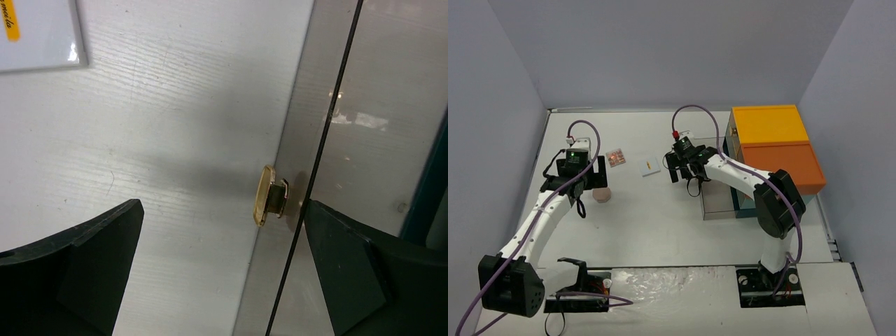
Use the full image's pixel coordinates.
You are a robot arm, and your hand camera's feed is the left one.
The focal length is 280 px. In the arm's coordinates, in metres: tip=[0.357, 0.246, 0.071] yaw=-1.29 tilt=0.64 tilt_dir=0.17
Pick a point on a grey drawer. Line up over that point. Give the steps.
Grey drawer: at (336, 125)
Spot straight below the gripper: (216, 176)
Gap right in the picture ≈ 0.093 m
Gap up in the picture ≈ 0.037 m
Picture right, in the arm's axes = (cos(yaw), sin(yaw)) = (cos(-1.29), sin(-1.29)) = (0.277, -0.961)
Picture up, in the arm's axes = (-sin(yaw), cos(yaw)) = (0.961, 0.277)
Move = gap right · picture right + gap up · picture up = 0.093 · (0.277, -0.961) + 0.037 · (0.961, 0.277) = (0.061, -0.079) m
Goal = tip + move = (0.357, 0.246) + (0.061, -0.079) = (0.418, 0.167) m
Length of the move = √(0.061² + (-0.079)²) = 0.100 m
Lined up before the move (within 0.02 m)? 0.100 ≥ 0.02, so no
